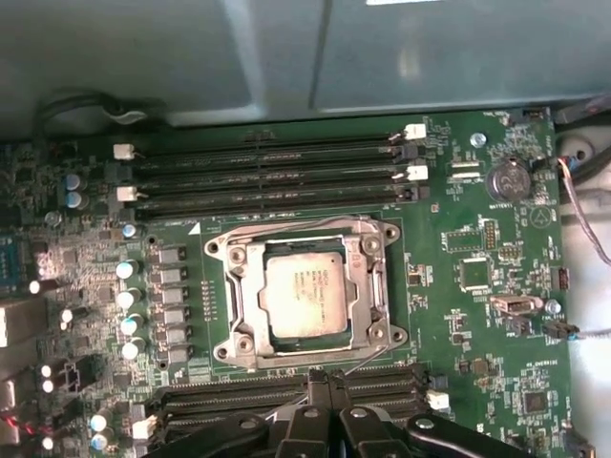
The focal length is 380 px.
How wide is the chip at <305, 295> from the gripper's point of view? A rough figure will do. 4 cm
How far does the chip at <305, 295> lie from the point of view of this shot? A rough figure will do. 19 cm
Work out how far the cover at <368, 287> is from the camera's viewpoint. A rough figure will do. 20 cm
